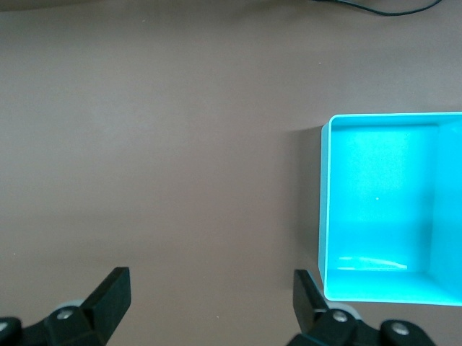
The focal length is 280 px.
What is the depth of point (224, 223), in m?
0.59
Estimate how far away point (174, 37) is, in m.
0.56
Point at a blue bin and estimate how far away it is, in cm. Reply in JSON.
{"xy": [390, 221], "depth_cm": 55.8}
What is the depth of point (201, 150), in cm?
58.3
